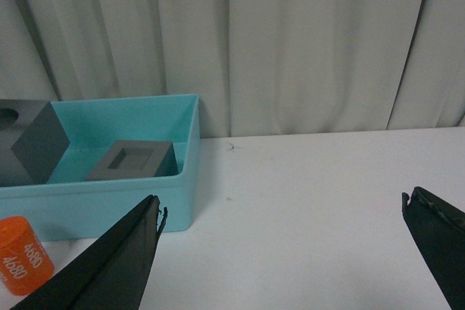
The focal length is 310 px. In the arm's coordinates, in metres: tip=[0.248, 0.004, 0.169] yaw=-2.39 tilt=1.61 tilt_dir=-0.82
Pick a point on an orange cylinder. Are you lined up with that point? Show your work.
Orange cylinder: pixel (19, 252)
Spot straight below the gripper: below the picture
Error right in the picture ≈ -0.252 m
Error up in the picture ≈ 0.142 m
Picture right, in the arm's axes = (cos(yaw), sin(yaw)) = (cos(-2.39), sin(-2.39)) = (-0.731, -0.683)
Picture up, in the arm's axes = (-sin(yaw), cos(yaw)) = (0.683, -0.731)
Move = error right × picture right + error up × picture up = -0.252 × (-0.731, -0.683) + 0.142 × (0.683, -0.731) = (0.281, 0.068) m
New position = tip + move = (0.248, 0.004) + (0.281, 0.068) = (0.529, 0.072) m
Distance to move = √(0.281² + 0.068²) = 0.289 m
Lined up (within 0.02 m)? 0.289 ≥ 0.02, so no
